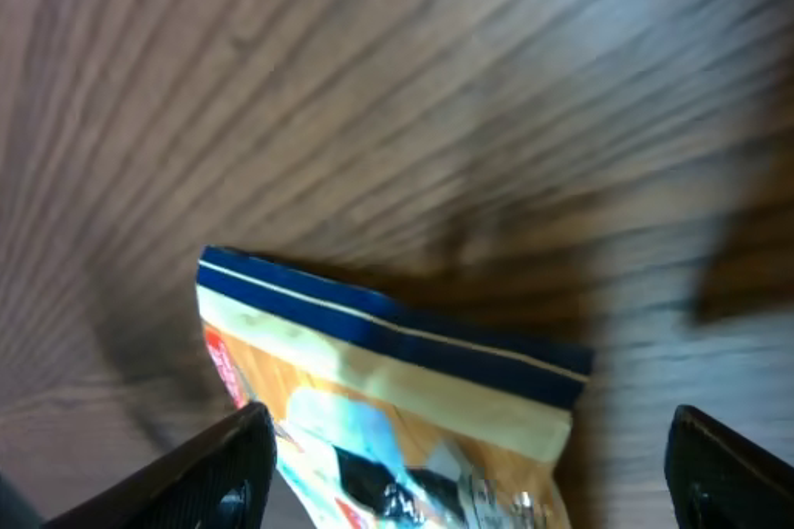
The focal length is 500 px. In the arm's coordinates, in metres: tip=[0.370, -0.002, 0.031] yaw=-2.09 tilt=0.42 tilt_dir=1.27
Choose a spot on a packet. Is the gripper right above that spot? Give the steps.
Packet: pixel (418, 402)
Going straight down, the gripper lands at: (529, 320)
Offset right in the image ~ -0.013 m
Offset up in the image ~ -0.002 m
Image right, in the arm's axes = (cos(yaw), sin(yaw)) = (cos(-2.09), sin(-2.09)) = (-0.496, -0.868)
Image up, in the arm's axes = (-sin(yaw), cos(yaw)) = (0.868, -0.496)
Move = offset right * image right + offset up * image up = -0.013 * (-0.496, -0.868) + (-0.002) * (0.868, -0.496) = (0.005, 0.012) m
Target = tip + move = (0.370, -0.002) + (0.005, 0.012) = (0.375, 0.010) m
Distance to move = sqrt(0.005**2 + 0.012**2) = 0.013 m
Lined up (within 0.02 m)? 0.013 < 0.02, so yes
